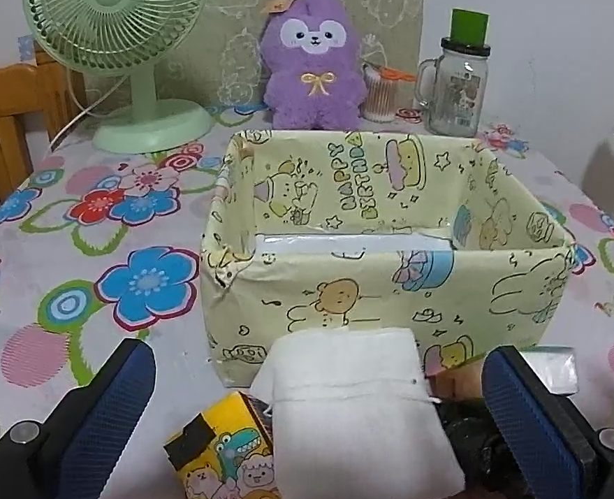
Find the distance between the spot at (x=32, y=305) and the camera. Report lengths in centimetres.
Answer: 28.4
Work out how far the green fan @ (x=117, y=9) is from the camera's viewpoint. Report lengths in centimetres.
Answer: 36.6
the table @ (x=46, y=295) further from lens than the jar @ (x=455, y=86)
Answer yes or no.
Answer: No.
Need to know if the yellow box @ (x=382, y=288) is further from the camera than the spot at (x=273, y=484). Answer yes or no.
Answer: Yes.
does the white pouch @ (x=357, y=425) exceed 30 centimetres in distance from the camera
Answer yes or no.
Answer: No.
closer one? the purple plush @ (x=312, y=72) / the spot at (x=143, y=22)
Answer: spot at (x=143, y=22)
